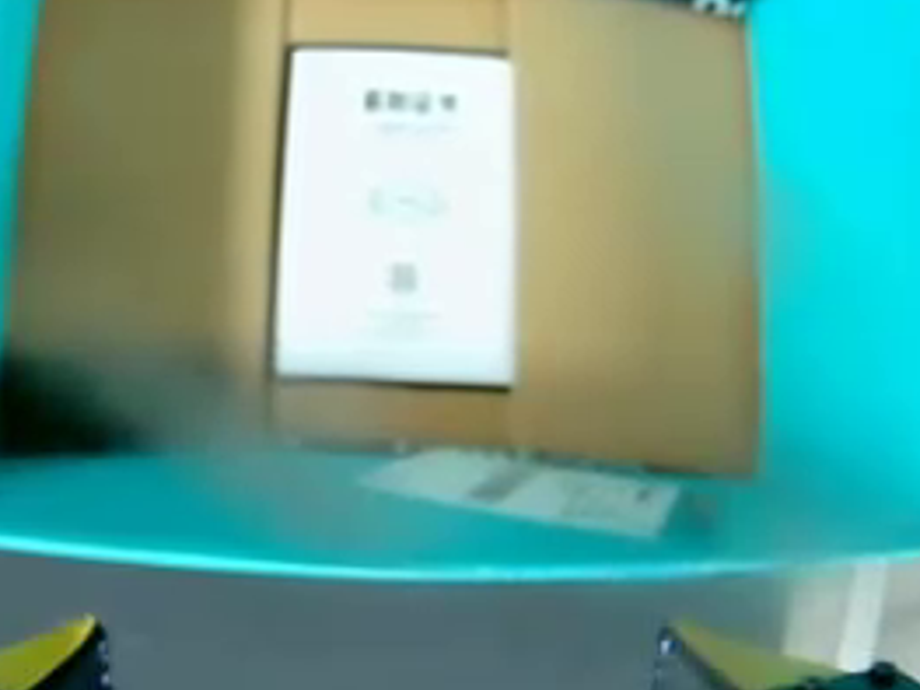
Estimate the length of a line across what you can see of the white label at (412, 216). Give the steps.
True size ≈ 11.2 cm
Endpoints: (283, 210), (517, 221)
Size in the image = √((517 - 283)² + (221 - 210)²) = 234 px
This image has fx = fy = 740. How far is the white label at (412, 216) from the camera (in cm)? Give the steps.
Distance from the camera = focal length · true size / size in the image = 740 · 11.2 / 234 = 35.4 cm
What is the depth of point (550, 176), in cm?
34.7
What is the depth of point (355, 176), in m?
0.347
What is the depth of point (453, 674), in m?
0.352
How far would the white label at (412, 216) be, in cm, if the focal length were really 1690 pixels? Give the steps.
Distance from the camera = focal length · true size / size in the image = 1690 · 11.2 / 234 = 80.9 cm
